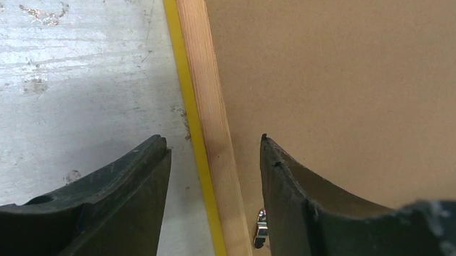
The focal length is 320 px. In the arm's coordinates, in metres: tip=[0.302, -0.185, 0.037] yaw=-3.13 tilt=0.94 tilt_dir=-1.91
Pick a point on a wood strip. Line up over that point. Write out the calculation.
Wood strip: at (210, 88)
Going straight down, the gripper lands at: (195, 137)
Offset right in the image ≈ 0.005 m
Offset up in the image ≈ 0.026 m
Image right, in the arm's axes = (cos(yaw), sin(yaw)) = (cos(-3.13), sin(-3.13)) = (-1.000, -0.012)
Image up, in the arm's axes = (-sin(yaw), cos(yaw)) = (0.012, -1.000)
Move = offset right × image right + offset up × image up = 0.005 × (-1.000, -0.012) + 0.026 × (0.012, -1.000) = (-0.005, -0.026) m
Goal = tip + move = (0.302, -0.185) + (-0.005, -0.026) = (0.297, -0.211) m
Length of the move = √((-0.005)² + (-0.026)²) = 0.026 m
Lined up to begin with (within 0.02 m)? 0.026 ≥ 0.02, so no
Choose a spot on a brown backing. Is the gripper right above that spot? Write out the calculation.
Brown backing: at (362, 15)
Going straight down, the gripper lands at: (195, 137)
Offset right in the image ≈ 0.118 m
Offset up in the image ≈ 0.079 m
Image right, in the arm's axes = (cos(yaw), sin(yaw)) = (cos(-3.13), sin(-3.13)) = (-1.000, -0.012)
Image up, in the arm's axes = (-sin(yaw), cos(yaw)) = (0.012, -1.000)
Move = offset right × image right + offset up × image up = 0.118 × (-1.000, -0.012) + 0.079 × (0.012, -1.000) = (-0.117, -0.080) m
Goal = tip + move = (0.302, -0.185) + (-0.117, -0.080) = (0.185, -0.265) m
Length of the move = √((-0.117)² + (-0.080)²) = 0.142 m
Lined up (within 0.02 m)? 0.142 ≥ 0.02, so no
